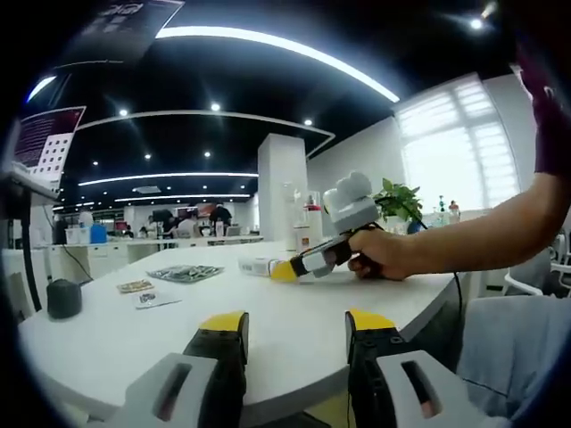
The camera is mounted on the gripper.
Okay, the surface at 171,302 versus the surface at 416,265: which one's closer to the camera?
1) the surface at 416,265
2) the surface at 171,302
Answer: 2
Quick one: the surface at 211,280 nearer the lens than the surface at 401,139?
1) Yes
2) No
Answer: 1
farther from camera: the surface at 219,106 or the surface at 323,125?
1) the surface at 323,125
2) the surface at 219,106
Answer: 1
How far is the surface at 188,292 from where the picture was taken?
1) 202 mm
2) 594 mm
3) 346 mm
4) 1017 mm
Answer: 1
